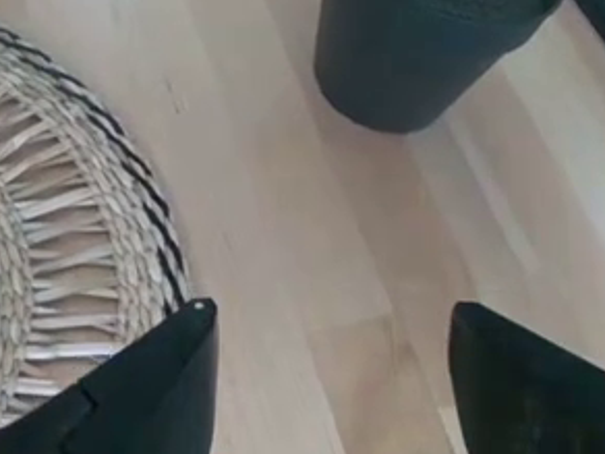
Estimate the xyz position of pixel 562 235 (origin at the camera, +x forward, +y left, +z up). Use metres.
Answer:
(0.387, -0.147, -0.005)

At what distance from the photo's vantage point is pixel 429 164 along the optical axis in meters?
0.389

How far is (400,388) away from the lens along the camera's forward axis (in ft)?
1.005

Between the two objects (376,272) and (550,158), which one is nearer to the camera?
(376,272)

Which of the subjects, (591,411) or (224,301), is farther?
(224,301)

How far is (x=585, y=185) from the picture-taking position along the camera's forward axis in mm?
415

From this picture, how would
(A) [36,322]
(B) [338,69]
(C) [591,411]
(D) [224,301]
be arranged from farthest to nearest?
1. (B) [338,69]
2. (D) [224,301]
3. (A) [36,322]
4. (C) [591,411]

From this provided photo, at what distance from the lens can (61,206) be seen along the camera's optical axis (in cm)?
30.2

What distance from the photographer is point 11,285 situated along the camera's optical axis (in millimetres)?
275

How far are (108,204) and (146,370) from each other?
9.63 inches

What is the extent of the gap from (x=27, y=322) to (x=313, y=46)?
0.243m

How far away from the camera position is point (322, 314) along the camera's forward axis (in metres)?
0.316

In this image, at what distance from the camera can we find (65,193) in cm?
30.6

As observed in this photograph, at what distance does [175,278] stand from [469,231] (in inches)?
6.50

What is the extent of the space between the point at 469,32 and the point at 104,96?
7.35 inches

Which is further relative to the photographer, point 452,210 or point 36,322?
point 452,210

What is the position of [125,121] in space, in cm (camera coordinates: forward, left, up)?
(34.8, 9.3, 5.5)

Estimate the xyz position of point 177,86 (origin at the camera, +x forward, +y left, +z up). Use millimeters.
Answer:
(370, 70, 78)

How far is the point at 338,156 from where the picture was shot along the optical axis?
0.374 m

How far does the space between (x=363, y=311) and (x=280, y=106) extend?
0.430 ft

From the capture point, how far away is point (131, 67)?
36.9 centimetres

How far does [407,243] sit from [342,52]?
0.348 feet

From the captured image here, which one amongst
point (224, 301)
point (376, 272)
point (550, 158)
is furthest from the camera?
point (550, 158)
